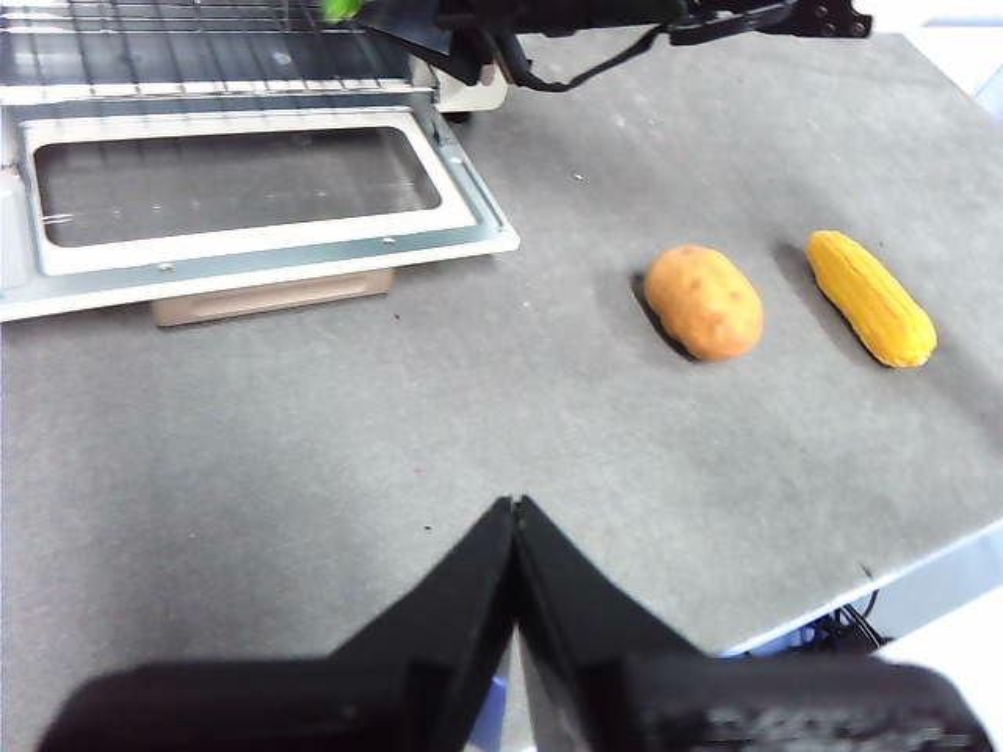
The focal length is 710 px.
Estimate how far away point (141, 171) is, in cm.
47.0
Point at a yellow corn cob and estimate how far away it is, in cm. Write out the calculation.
Location: (894, 328)
Endpoints: (811, 235), (924, 361)
Span in pixels = sqrt((924 - 811)^2 + (361 - 235)^2) = 169 px
Actual span ≈ 13.5 cm
Distance from the camera = focal length * actual span / span in pixels = 710 * 13.5 / 169 = 56.7 cm
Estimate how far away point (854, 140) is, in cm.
75.6
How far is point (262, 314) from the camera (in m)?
0.431
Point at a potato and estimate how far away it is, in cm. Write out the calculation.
Location: (706, 301)
Endpoints: (658, 256), (750, 348)
Span in pixels = sqrt((750 - 658)^2 + (348 - 256)^2) = 130 px
Actual span ≈ 8.9 cm
Distance from the camera = focal length * actual span / span in pixels = 710 * 8.9 / 130 = 48.6 cm
